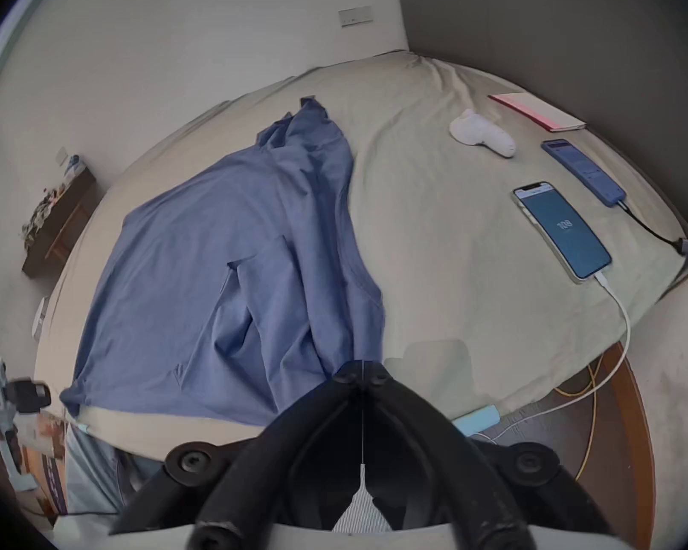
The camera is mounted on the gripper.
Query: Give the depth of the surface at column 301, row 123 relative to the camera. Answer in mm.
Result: 422 millimetres
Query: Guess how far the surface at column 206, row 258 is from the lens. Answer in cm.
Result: 32.4 centimetres
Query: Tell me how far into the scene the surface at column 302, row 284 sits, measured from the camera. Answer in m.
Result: 0.230 metres
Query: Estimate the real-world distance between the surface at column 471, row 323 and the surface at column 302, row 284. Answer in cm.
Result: 15.9 centimetres
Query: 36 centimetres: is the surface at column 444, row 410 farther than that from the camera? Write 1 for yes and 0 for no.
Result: 0
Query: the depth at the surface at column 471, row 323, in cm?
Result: 18.9 centimetres
